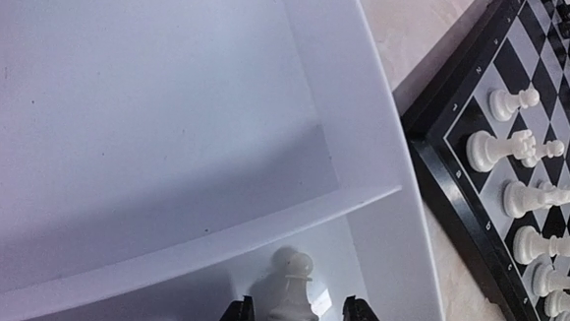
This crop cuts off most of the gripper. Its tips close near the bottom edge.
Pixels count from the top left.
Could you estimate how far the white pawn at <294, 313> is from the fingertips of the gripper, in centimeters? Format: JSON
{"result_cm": 0.5}
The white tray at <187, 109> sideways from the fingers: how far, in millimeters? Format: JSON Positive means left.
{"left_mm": 34}
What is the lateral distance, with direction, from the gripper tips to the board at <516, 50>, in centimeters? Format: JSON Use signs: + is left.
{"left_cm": -13.1}
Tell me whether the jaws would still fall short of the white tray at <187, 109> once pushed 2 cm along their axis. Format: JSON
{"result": true}
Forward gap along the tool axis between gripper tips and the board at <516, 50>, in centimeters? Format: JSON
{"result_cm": 11.4}
